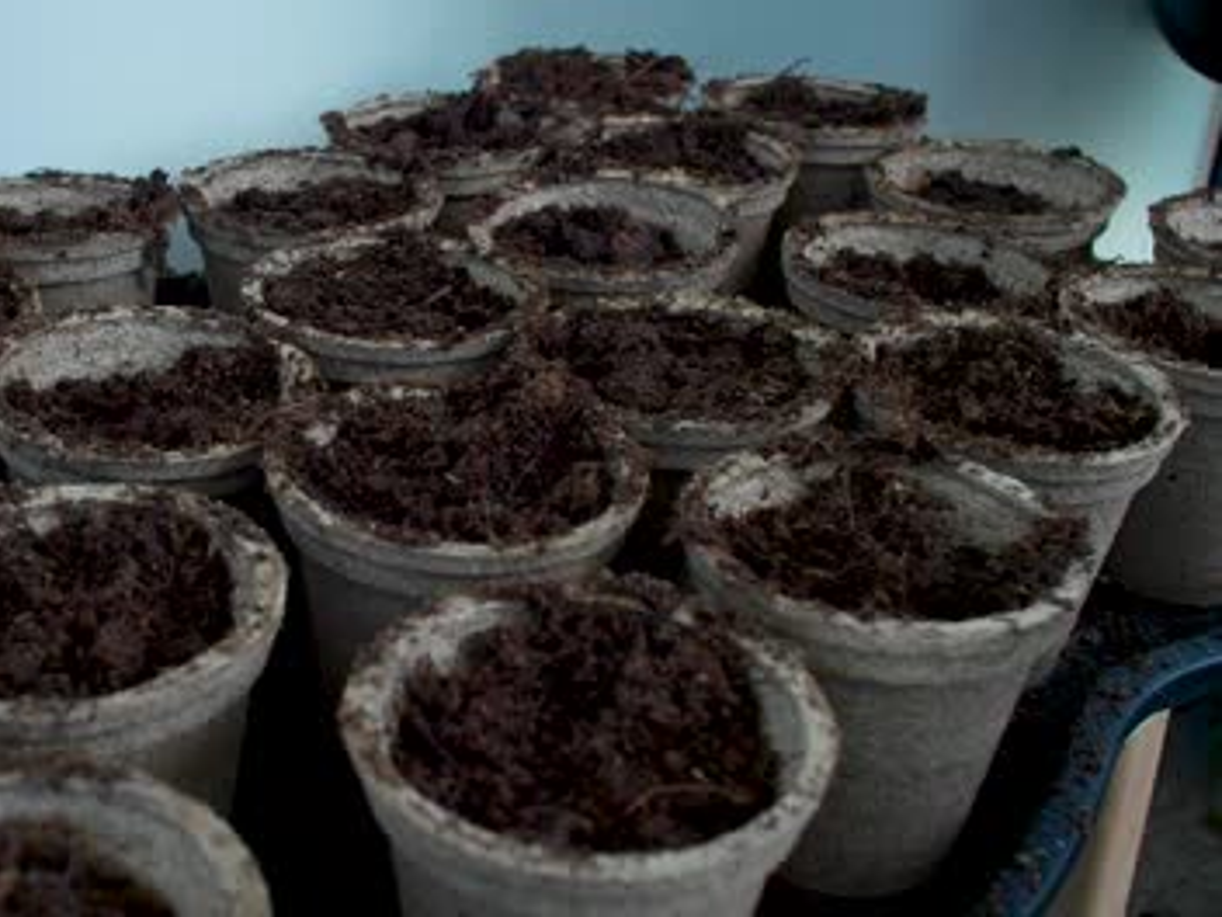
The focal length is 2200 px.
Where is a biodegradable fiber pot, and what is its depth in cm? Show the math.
Location: (890, 675)
Edge pixels: (817, 467), (932, 870)
Apparent size = √((932 - 817)² + (870 - 467)²) = 419 px
True size ≈ 8.0 cm
Distance = focal length × true size / apparent size = 2200 × 8.0 / 419 = 42.0 cm
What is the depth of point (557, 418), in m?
0.47
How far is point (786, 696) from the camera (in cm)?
38.7
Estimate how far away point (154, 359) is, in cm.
51.3
